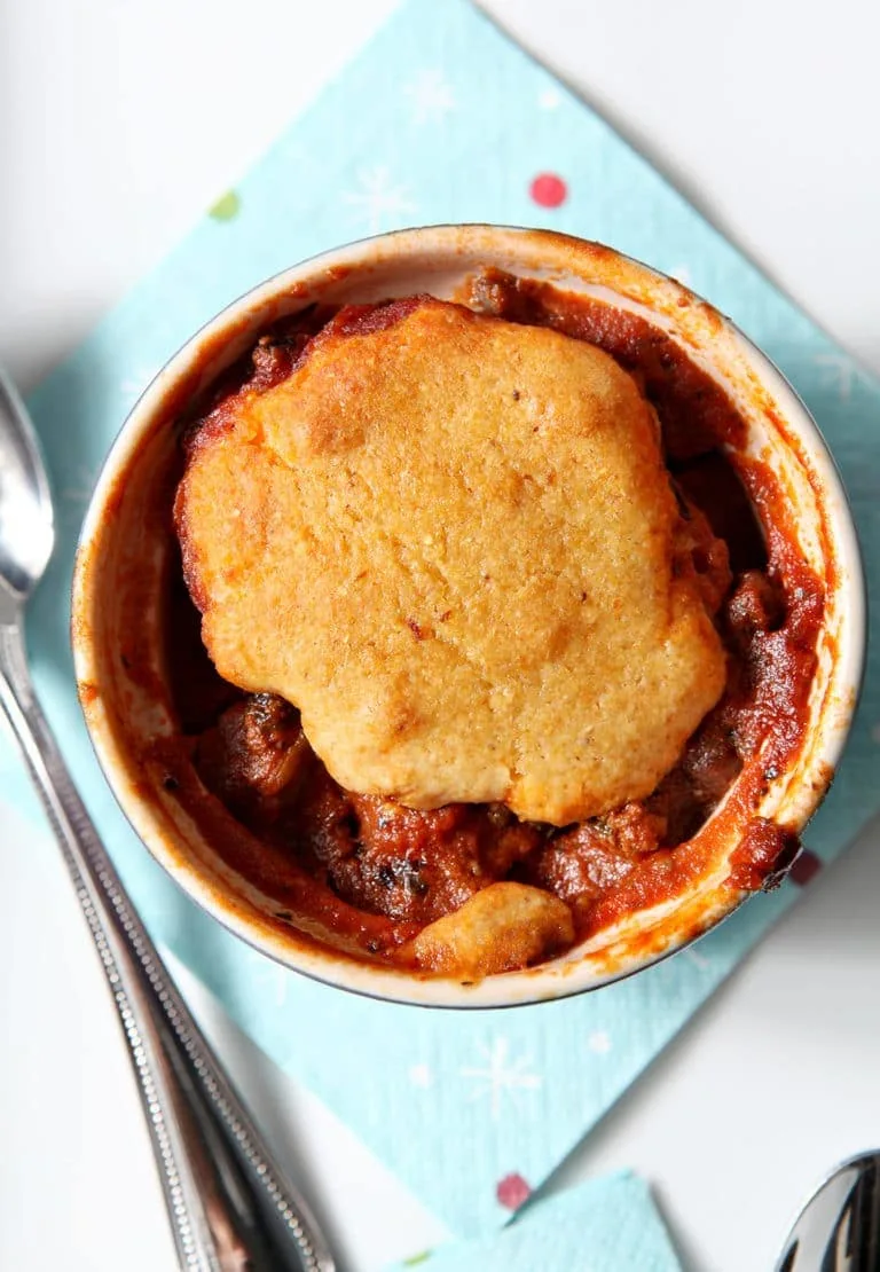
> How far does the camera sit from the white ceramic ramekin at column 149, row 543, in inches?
It's about 10.4 in away.
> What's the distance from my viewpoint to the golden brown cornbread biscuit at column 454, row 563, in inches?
Approximately 9.7 in.
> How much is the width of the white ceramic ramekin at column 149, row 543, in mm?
It's about 102 mm across.
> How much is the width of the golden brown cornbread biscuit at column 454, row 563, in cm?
About 7.1 cm across.
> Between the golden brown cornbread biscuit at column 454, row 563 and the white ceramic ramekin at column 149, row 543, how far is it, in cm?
Straight line: 4.4 cm.
